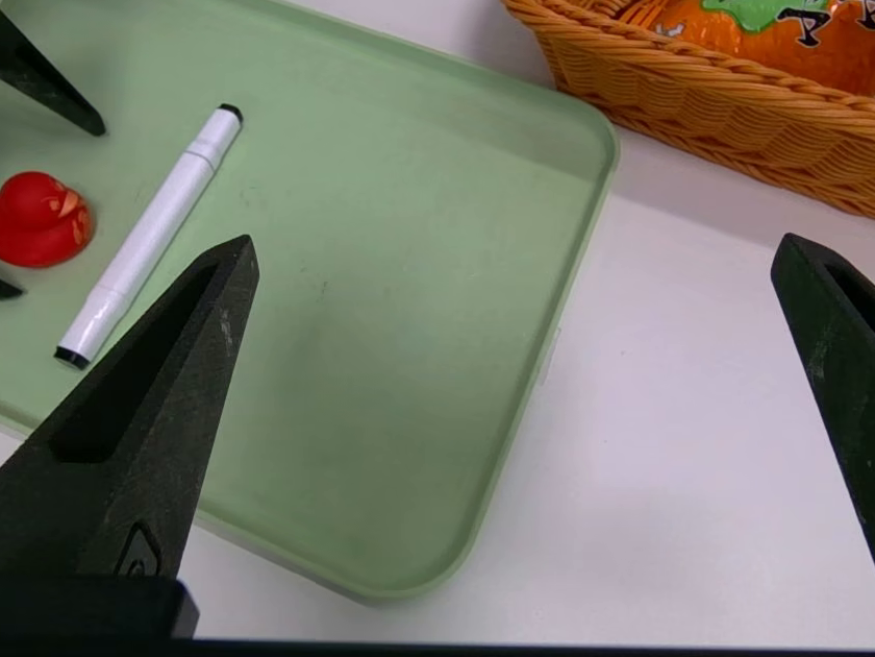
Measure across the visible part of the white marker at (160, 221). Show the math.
Real size ≈ 14.9 cm
Opposite edges: (68, 362), (235, 109)
Size in pixels = √((235 - 68)² + (362 - 109)²) = 303 px
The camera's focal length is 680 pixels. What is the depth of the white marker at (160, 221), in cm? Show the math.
Depth = focal length · real size / size in pixels = 680 · 14.9 / 303 = 33.4 cm
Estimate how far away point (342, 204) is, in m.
0.34
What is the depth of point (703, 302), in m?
0.33
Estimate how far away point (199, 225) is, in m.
0.34
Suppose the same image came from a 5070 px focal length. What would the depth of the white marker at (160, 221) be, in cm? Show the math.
Depth = focal length · real size / size in pixels = 5070 · 14.9 / 303 = 249.3 cm
